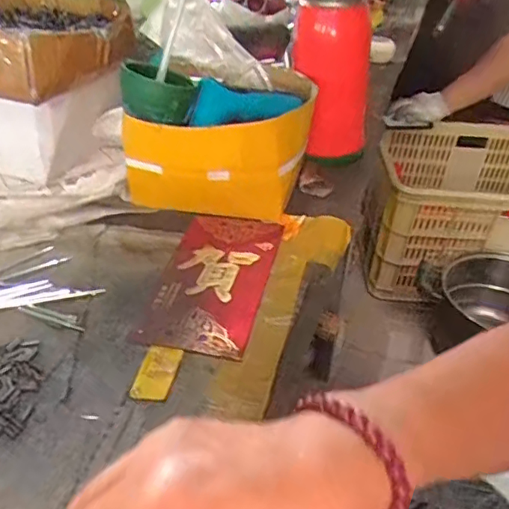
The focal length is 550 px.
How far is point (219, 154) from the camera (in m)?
0.476
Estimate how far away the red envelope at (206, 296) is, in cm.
45.0
